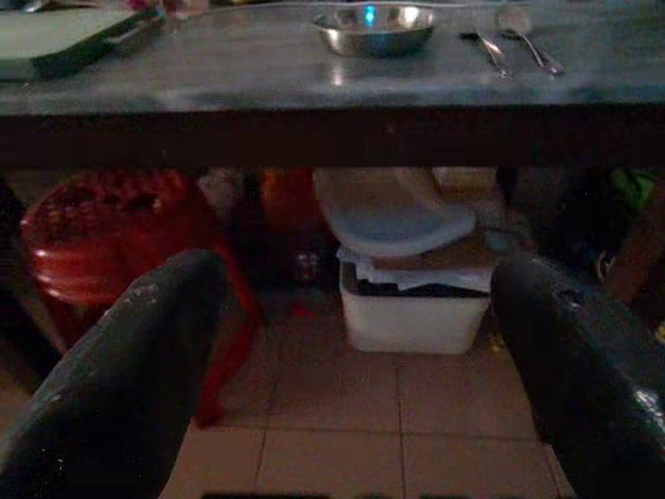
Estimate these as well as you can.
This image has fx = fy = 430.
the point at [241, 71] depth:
40.7 cm.
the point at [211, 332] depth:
8.9 cm.
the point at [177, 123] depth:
38.3 cm.
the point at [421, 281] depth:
79.8 cm.
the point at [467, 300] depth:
80.9 cm.
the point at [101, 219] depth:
62.9 cm.
